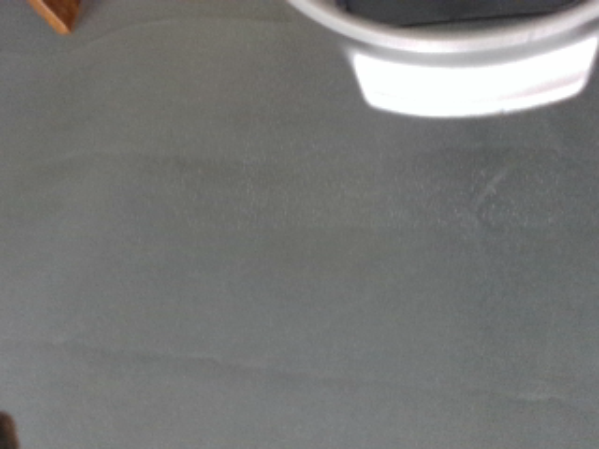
the surface at (158, 315) vs the surface at (197, 103) farther ... the surface at (197, 103)
the surface at (356, 433) camera distance ... 307mm
the surface at (289, 251) camera range ... 364mm
Euclidean distance the surface at (356, 433) to the surface at (571, 384) ... 113mm
